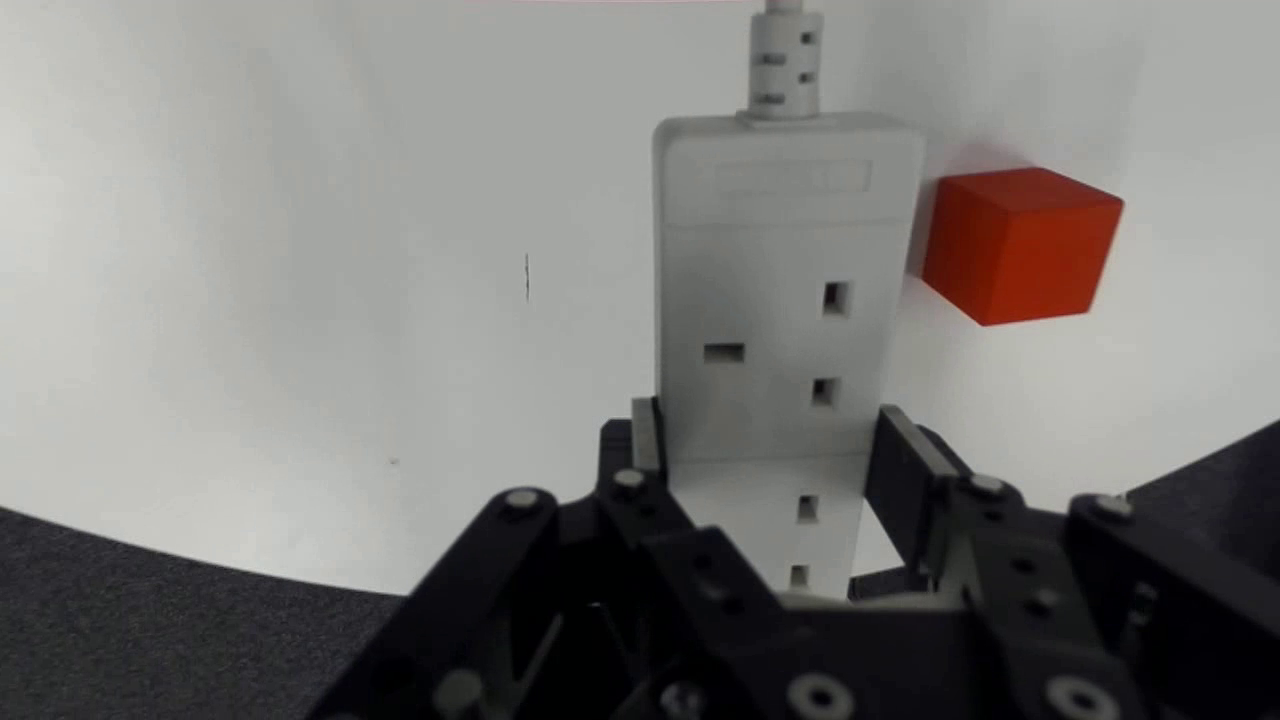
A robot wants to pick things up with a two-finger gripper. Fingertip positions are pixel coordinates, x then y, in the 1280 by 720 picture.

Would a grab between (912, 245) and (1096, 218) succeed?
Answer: Yes

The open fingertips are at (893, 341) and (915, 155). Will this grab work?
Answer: No

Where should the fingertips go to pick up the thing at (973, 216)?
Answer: [[928, 304], [1066, 150]]

